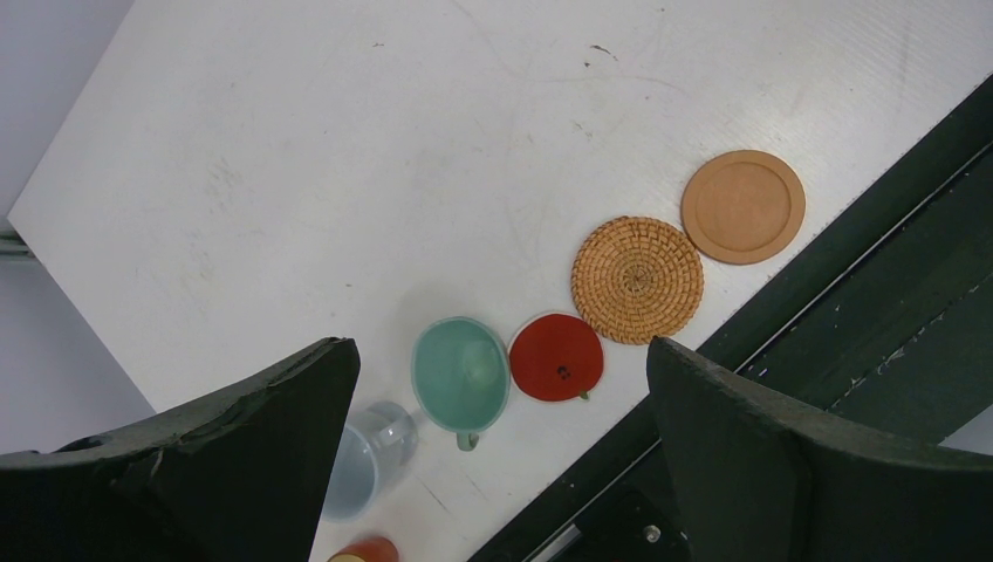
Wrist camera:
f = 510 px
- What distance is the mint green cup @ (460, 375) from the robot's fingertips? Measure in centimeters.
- 32.5 centimeters
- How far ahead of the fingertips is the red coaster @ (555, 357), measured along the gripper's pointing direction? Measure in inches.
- 6.2 inches
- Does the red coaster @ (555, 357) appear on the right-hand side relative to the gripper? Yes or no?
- yes
